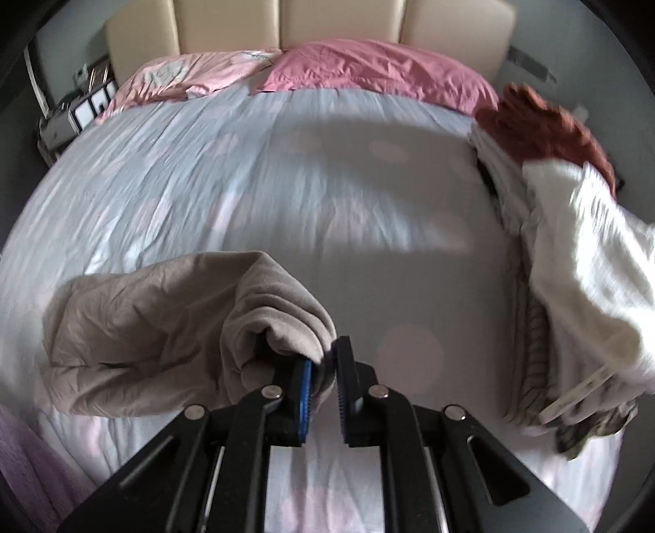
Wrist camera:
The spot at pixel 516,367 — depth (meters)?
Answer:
Roughly 0.202 m.
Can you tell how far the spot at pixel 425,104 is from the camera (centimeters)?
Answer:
Roughly 51.2 cm.
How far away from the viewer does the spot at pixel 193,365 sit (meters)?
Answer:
Roughly 0.192 m.
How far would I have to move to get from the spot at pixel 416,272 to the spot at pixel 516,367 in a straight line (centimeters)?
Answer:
Roughly 16.6 cm.
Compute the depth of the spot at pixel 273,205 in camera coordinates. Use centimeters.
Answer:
Roughly 31.4 cm.
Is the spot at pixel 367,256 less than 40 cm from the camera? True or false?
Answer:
True.
